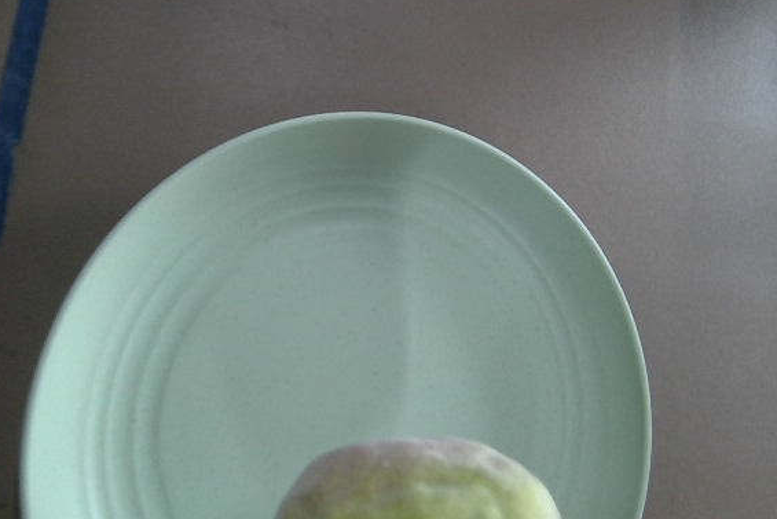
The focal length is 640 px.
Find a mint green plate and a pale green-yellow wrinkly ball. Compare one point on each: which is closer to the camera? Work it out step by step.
Mint green plate: pixel (332, 304), depth ≈ 24.7 cm
Pale green-yellow wrinkly ball: pixel (414, 504), depth ≈ 16.6 cm
Compare the depths: 16.6 < 24.7
Closer: pale green-yellow wrinkly ball
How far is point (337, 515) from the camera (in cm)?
16.7
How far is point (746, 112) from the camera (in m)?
0.337
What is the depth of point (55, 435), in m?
0.195
